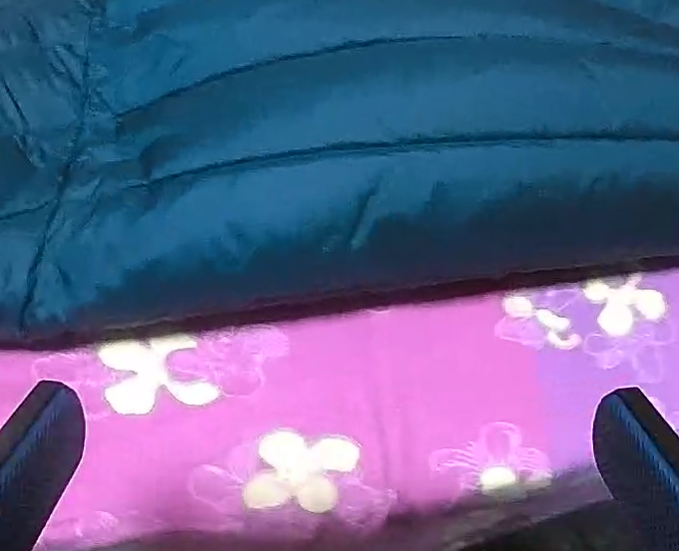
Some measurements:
Query: If you measured straight from point (600, 269) to the jacket at (347, 135) with a ruler, what would you get? Use a full sentence.
Result: The Euclidean distance from point (600, 269) to the jacket at (347, 135) measures 15.1 centimeters.
Query: If you measured straight from point (321, 500) to point (171, 7) with a ruler, what would you get? Use a full sentence.
Result: The Euclidean distance from point (321, 500) to point (171, 7) measures 23.3 centimeters.
Query: If you measured straight from point (197, 283) to point (322, 104) with a ruler, what would you get? Use a full sentence.
Result: The Euclidean distance from point (197, 283) to point (322, 104) measures 8.3 centimeters.
Query: If you measured straight from point (26, 435) to point (514, 100) with a ruler, what would you get? Use a full sentence.
Result: The Euclidean distance from point (26, 435) to point (514, 100) measures 21.4 centimeters.
Query: How far does the camera sit from the jacket at (347, 135)? Use a full sentence.
Result: The distance between the lens and the jacket at (347, 135) is 22.5 centimeters.
Query: Give the depth of point (322, 104) relative to the camera. Use a full sentence.
Result: From the lens, point (322, 104) is about 23.0 centimeters away.
